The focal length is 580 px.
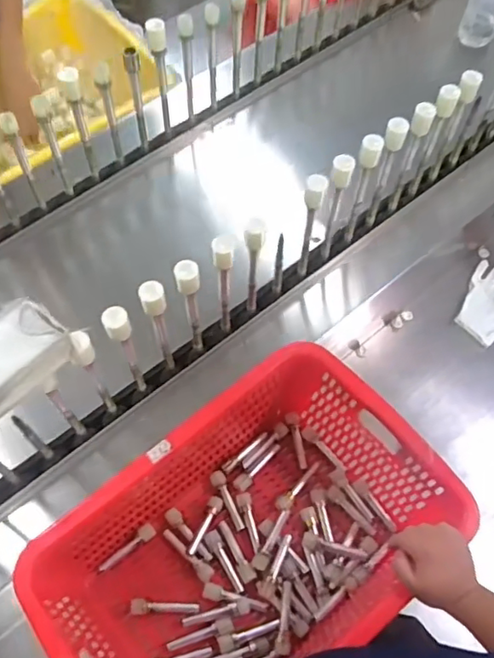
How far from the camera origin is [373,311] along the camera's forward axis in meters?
1.01

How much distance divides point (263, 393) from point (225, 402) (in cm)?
8.6

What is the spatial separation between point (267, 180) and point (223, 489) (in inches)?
23.51

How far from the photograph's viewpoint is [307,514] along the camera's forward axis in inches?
33.08

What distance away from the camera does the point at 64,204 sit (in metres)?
0.94

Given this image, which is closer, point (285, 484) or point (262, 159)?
point (285, 484)

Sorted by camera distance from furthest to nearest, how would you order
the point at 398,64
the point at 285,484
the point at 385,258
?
the point at 398,64
the point at 385,258
the point at 285,484

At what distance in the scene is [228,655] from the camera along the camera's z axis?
739 millimetres

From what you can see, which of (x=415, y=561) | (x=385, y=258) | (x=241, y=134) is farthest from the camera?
(x=241, y=134)

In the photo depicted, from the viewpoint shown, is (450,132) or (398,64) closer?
(450,132)

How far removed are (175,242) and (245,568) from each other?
59.9cm

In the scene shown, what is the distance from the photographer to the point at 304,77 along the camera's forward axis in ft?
3.59

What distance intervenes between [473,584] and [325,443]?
31.6 cm

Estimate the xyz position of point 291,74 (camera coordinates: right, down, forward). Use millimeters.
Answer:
(78, -444, 1075)

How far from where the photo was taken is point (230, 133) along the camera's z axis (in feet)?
3.56

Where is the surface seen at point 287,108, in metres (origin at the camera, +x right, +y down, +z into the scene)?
(0.073, -0.399, 1.109)

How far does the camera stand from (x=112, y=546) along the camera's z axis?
0.81 m

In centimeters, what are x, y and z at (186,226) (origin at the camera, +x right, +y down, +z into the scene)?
(-11.1, -18.6, 108.8)

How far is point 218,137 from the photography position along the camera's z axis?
1076 millimetres

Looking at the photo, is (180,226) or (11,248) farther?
(180,226)

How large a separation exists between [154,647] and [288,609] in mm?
193

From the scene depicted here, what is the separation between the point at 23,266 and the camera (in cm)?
95.1

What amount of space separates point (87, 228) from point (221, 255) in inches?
15.77
